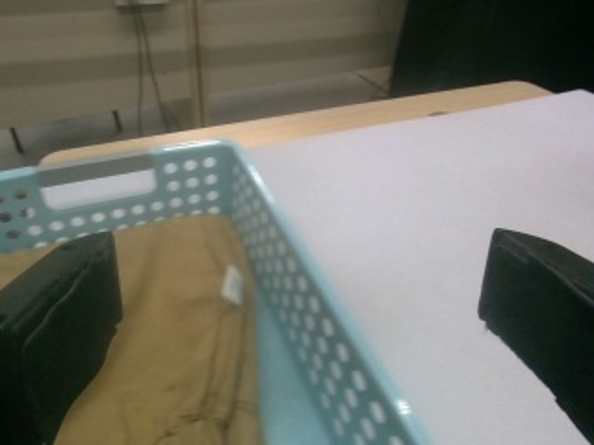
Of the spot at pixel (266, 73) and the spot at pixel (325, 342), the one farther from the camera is the spot at pixel (266, 73).
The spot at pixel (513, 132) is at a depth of 54.4 cm.
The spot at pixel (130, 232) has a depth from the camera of 30.0 cm.
